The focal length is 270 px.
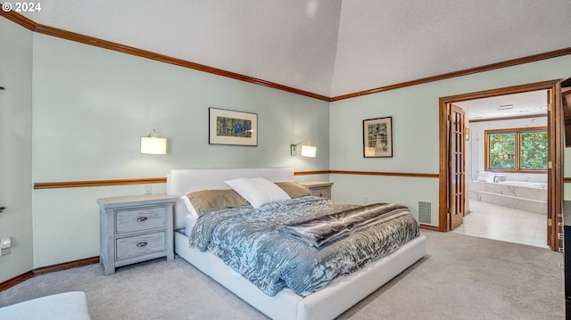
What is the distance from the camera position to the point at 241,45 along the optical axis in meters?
3.61

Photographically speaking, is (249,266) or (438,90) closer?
(249,266)

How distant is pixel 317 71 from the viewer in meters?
4.70

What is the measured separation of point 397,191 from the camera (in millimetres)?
4820

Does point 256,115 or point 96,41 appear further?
point 256,115

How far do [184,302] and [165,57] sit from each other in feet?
9.35

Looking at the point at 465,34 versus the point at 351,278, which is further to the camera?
the point at 465,34

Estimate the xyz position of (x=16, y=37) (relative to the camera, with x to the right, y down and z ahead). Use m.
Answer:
(-2.52, -1.14, 2.54)

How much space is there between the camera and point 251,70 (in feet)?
13.7

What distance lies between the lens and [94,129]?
2982 millimetres

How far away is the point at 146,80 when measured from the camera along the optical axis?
3.33m

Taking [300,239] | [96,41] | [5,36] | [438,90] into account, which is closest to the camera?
[300,239]

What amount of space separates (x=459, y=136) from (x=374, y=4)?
9.86 feet

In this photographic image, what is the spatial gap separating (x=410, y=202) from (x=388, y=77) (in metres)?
2.19

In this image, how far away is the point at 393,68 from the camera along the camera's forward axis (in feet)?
14.3

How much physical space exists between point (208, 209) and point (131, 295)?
40.3 inches

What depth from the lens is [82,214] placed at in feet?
9.64

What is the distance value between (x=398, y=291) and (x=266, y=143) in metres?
2.97

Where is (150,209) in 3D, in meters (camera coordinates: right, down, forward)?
(-1.46, 0.54, 2.93)

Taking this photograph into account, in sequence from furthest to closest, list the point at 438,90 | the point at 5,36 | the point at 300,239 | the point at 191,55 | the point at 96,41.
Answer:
the point at 438,90 > the point at 191,55 > the point at 96,41 > the point at 5,36 > the point at 300,239

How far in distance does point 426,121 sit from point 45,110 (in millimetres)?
5052

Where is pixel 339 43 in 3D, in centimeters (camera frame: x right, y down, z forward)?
(83, -179, 414)

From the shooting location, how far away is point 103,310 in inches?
82.2
